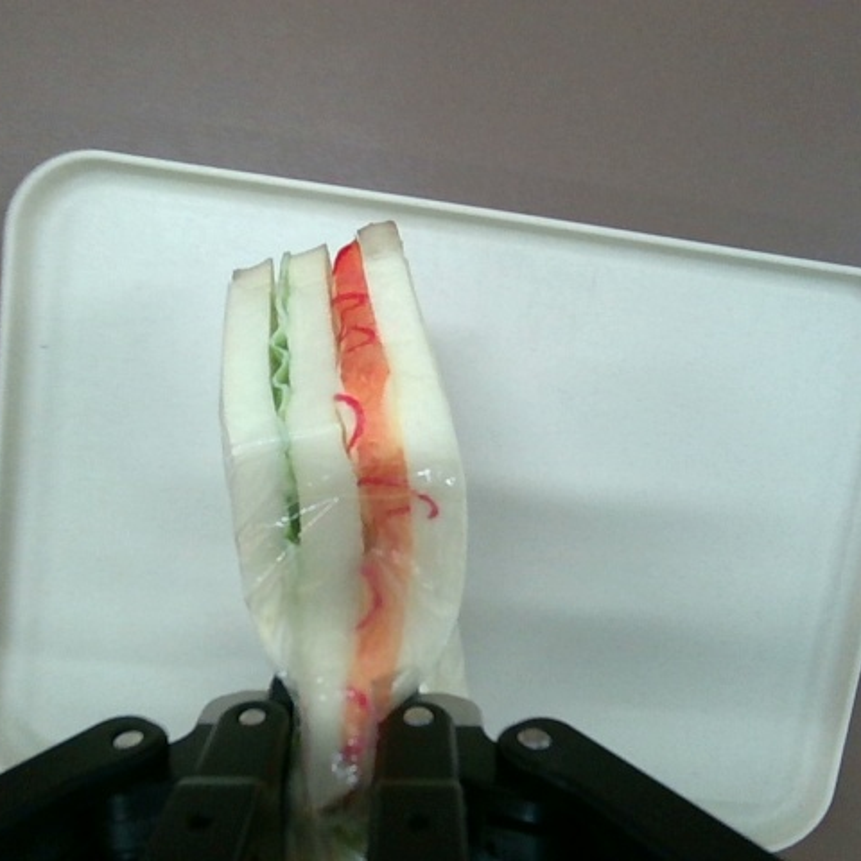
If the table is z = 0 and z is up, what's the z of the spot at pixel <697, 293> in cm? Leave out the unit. 0.0
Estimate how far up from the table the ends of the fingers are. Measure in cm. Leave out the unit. 13.8
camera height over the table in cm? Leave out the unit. 29.5
